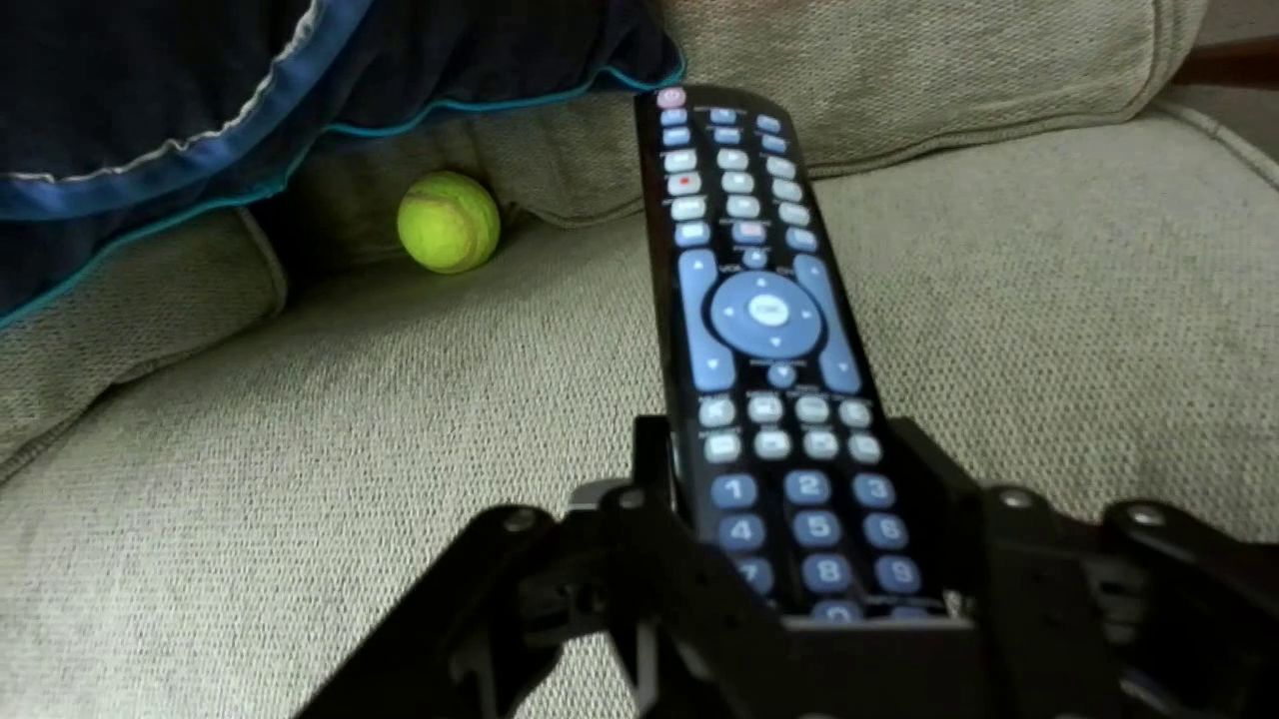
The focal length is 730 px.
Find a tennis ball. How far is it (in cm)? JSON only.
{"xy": [449, 222], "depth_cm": 45.0}
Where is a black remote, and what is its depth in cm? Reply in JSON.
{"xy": [769, 310], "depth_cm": 17.3}
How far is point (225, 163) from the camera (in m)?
0.274
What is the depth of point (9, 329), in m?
0.329
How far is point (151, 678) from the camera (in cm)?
30.5
